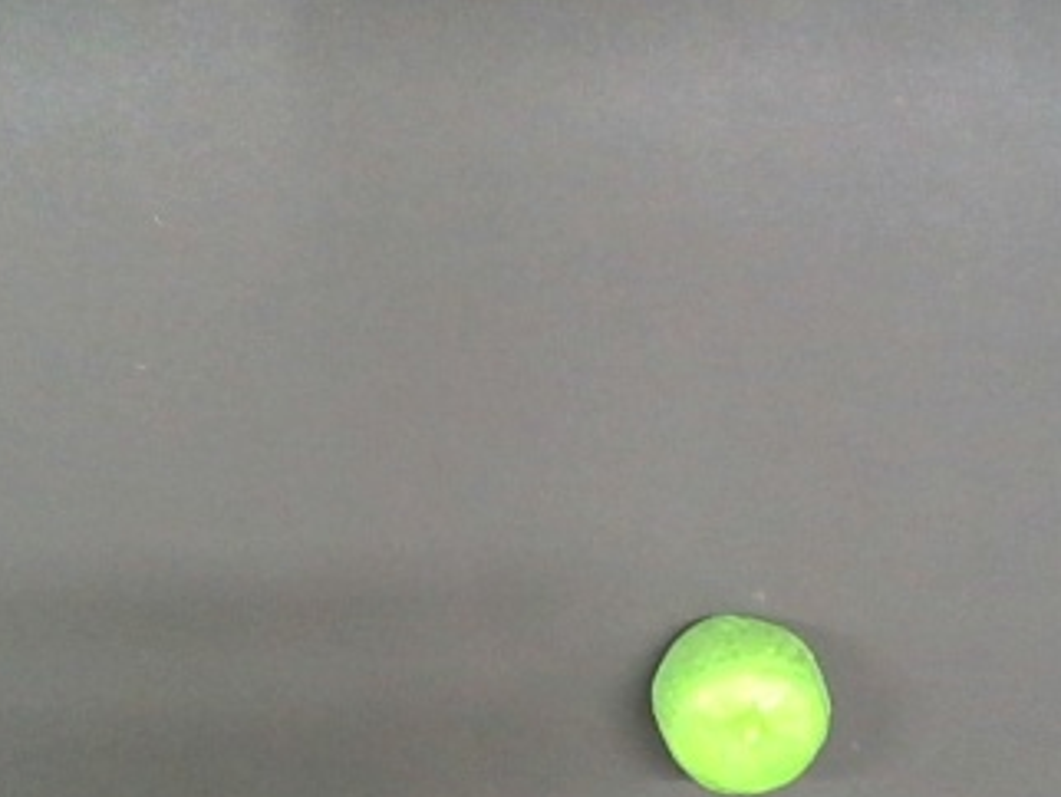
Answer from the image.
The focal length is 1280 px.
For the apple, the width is 72 millimetres.
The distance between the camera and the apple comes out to 523 millimetres.
